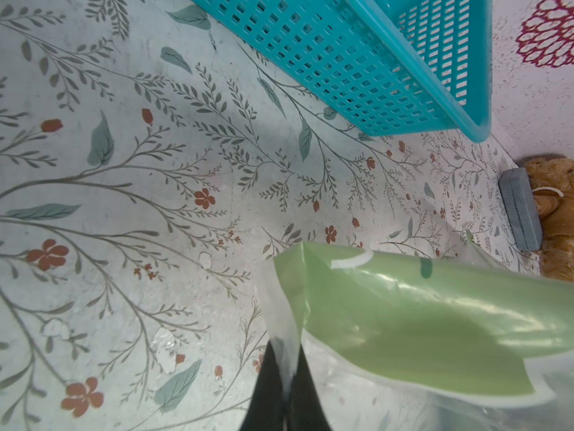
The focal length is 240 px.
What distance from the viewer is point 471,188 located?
0.400 m

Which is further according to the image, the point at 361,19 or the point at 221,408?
the point at 221,408

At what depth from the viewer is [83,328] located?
5.47 inches

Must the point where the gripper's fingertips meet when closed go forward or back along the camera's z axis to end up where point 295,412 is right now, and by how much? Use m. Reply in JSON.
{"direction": "back", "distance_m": 0.033}

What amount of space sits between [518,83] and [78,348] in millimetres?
700

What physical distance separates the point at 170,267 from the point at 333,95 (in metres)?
0.198

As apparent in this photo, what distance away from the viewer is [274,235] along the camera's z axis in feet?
0.676

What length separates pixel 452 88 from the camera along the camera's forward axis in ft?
0.801

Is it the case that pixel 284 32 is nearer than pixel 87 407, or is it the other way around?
pixel 87 407

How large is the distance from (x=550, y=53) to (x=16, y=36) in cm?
65.0

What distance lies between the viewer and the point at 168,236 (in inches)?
6.52

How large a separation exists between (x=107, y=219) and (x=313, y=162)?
16.9cm

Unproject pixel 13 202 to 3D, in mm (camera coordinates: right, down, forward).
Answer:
(-146, -7, 130)

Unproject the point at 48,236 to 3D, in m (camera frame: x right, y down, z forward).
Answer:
(-0.133, 0.011, 0.136)

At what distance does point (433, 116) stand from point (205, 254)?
8.59 inches

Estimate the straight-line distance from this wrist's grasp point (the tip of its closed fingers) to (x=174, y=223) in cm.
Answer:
11.6

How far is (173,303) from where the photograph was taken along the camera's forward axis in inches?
6.42

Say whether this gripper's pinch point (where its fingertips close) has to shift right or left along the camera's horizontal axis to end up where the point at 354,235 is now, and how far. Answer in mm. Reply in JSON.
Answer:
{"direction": "right", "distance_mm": 69}

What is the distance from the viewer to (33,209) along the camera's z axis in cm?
13.3

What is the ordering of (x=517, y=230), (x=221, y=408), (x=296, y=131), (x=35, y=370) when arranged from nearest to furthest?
(x=35, y=370) < (x=221, y=408) < (x=296, y=131) < (x=517, y=230)

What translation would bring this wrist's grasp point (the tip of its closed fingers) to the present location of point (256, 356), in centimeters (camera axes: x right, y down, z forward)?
(-2.5, 5.2, 9.2)

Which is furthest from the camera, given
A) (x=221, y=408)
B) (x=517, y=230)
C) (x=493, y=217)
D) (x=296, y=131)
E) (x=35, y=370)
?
(x=517, y=230)

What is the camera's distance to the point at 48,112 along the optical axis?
0.140m

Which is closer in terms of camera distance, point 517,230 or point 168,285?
point 168,285

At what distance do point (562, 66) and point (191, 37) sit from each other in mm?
592

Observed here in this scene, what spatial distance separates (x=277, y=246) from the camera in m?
0.207

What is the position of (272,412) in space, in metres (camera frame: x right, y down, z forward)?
(-0.004, 0.049, 0.064)
